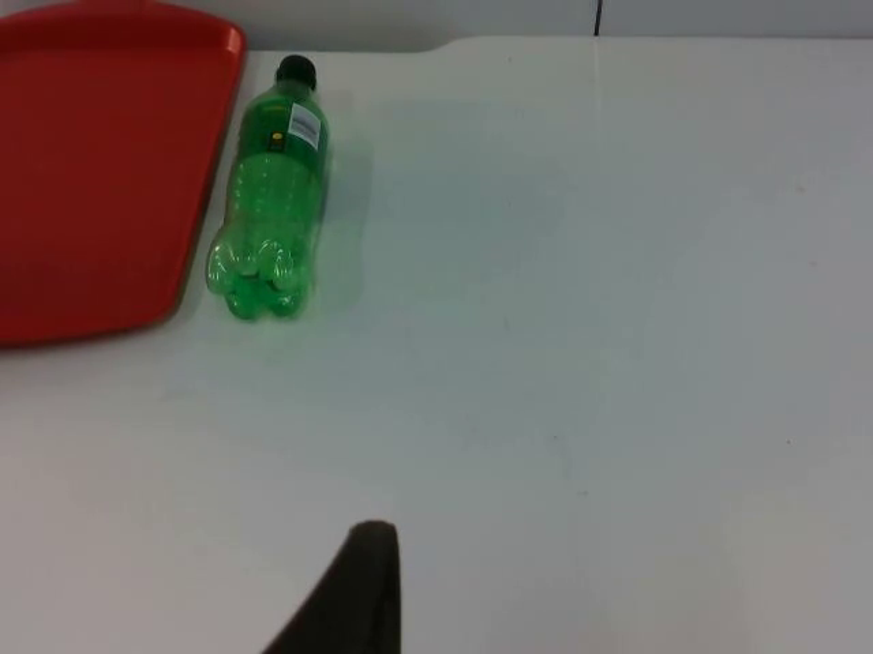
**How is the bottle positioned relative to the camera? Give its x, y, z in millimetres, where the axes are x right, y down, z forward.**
(-102, -50, 487)

